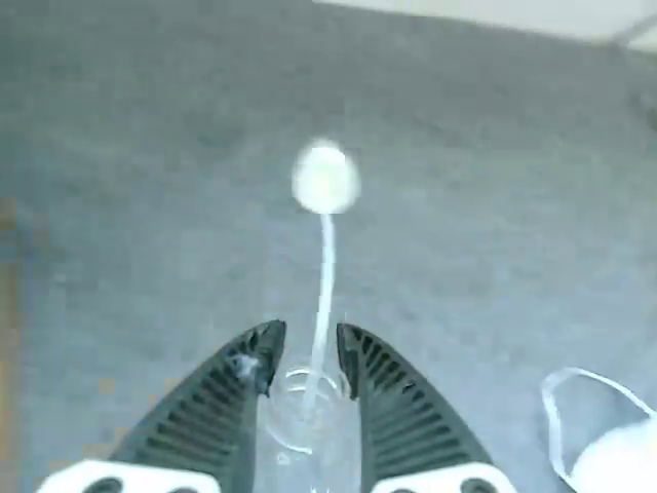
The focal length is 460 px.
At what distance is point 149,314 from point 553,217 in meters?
0.288

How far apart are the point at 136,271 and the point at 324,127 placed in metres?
0.154

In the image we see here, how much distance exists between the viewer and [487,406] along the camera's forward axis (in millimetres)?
298

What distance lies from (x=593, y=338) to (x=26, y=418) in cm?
35.5

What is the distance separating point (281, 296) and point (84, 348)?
11.0 cm

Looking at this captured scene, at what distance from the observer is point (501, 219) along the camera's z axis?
33.6 centimetres

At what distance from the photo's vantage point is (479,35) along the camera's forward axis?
0.379 metres

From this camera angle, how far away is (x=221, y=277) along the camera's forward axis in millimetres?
279

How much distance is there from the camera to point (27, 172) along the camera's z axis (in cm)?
26.9

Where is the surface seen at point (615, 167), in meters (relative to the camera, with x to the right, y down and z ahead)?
(0.221, -0.064, 0.374)

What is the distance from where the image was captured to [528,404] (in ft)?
1.005

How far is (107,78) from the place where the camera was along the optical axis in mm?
295

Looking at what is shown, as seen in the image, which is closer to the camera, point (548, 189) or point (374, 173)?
point (374, 173)

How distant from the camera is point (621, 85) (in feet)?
1.314

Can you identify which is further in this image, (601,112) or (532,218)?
(601,112)

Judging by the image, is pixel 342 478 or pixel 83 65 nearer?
pixel 342 478

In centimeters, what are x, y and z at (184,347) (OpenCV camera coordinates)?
(-8.9, 5.7, 26.4)

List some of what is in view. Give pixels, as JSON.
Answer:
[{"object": "clear bottle", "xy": [296, 410]}]
